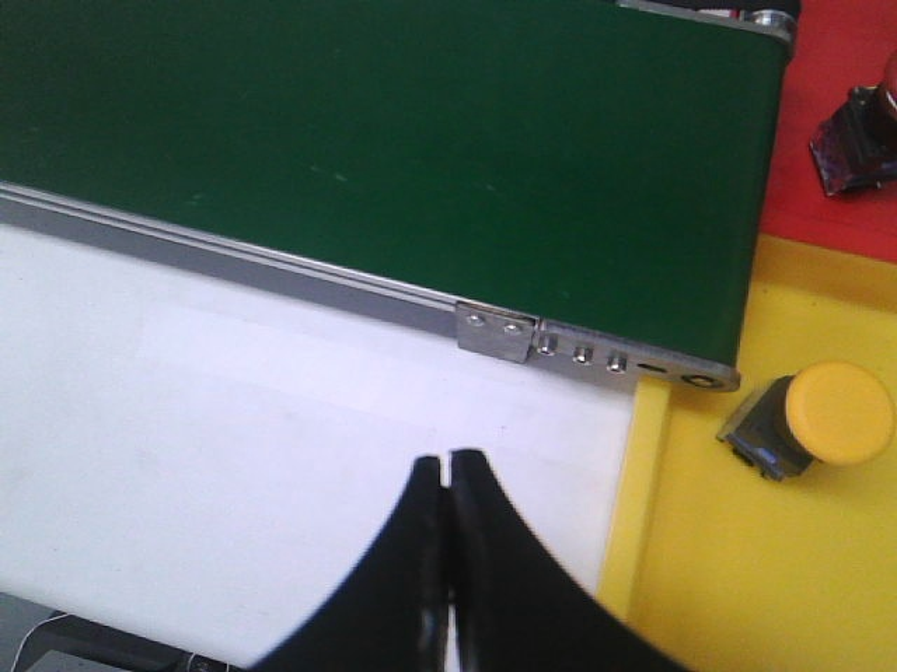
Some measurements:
[request] Is it true that the yellow button @ (838, 406) is anywhere but the right half of the image?
[reply] No
[request] Suppose a grasp at the current spot misses the yellow button @ (838, 406). Seen from the camera, which side of the empty grasp is the yellow button @ (838, 406) on, right or left?
[reply] Right
